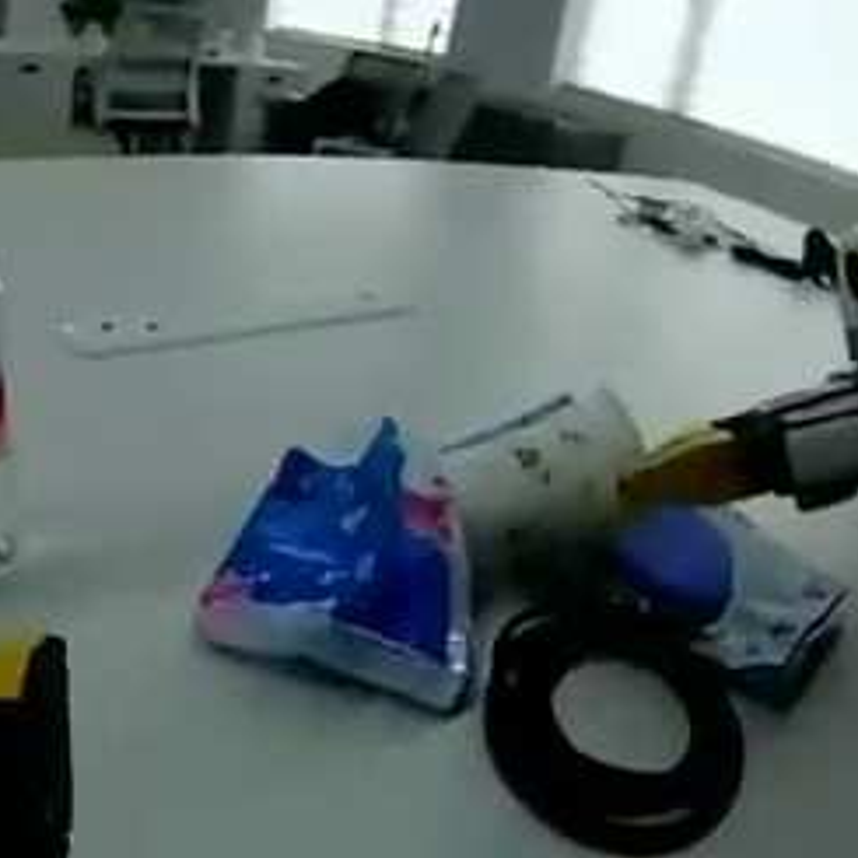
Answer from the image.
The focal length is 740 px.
Give your best guess for how wide the blue plastic packet near (337, 576) is. In millimeters, please. Answer in JSON. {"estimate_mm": 101}
Depth estimate for the blue plastic packet near (337, 576), please. In millimeters, please. Answer in JSON. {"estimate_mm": 275}
